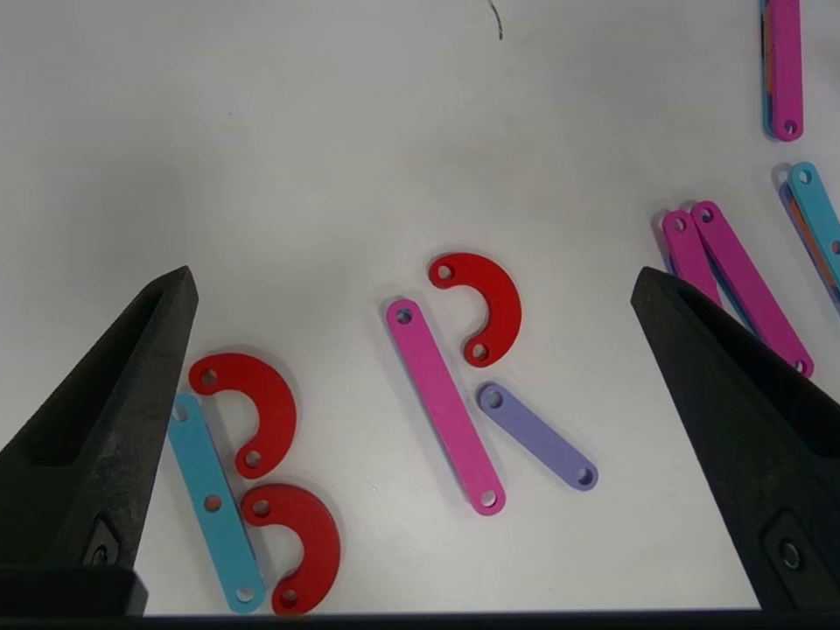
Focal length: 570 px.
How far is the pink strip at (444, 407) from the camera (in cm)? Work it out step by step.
Physical span ~ 13.1 cm
Opposite edges: (396, 302), (494, 513)
Apparent span = sqrt((494 - 396)**2 + (513 - 302)**2) = 233 px
Distance = focal length * physical span / apparent span = 570 * 13.1 / 233 = 32.0 cm
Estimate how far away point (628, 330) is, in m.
0.35
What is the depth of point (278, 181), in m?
0.33
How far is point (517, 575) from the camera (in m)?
0.33
